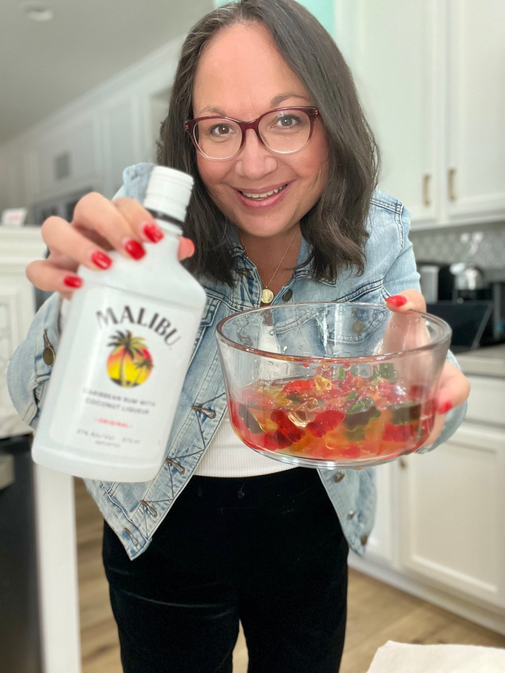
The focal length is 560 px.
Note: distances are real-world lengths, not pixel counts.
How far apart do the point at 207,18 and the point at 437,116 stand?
4.79ft

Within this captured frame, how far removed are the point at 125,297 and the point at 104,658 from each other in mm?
1580

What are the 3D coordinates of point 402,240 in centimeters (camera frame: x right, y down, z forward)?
(20, -13, 76)

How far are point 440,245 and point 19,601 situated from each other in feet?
6.26

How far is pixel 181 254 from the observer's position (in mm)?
429

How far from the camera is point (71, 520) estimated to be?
1.16 meters

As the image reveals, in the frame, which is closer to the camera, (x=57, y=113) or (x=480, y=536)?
(x=480, y=536)

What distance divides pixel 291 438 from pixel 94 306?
0.68 ft

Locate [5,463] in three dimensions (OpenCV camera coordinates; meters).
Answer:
(-0.46, 0.24, 1.04)

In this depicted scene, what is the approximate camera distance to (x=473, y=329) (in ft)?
5.76

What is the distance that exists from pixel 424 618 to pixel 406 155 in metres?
1.56

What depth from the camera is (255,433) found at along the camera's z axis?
52 cm

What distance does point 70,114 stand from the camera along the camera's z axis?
4.54 meters

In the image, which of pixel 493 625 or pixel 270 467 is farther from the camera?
pixel 493 625

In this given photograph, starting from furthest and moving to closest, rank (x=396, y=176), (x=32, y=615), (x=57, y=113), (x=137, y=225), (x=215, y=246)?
(x=57, y=113) > (x=396, y=176) > (x=32, y=615) > (x=215, y=246) > (x=137, y=225)

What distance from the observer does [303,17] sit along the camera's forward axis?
2.07ft

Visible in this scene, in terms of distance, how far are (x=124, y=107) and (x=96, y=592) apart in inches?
123

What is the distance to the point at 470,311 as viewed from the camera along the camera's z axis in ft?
5.77

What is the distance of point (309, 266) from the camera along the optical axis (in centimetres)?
72

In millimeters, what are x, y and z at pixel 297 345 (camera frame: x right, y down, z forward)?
(54, 11, 680)

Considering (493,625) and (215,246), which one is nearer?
(215,246)

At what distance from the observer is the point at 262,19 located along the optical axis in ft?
2.05

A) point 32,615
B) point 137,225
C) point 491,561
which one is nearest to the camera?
point 137,225
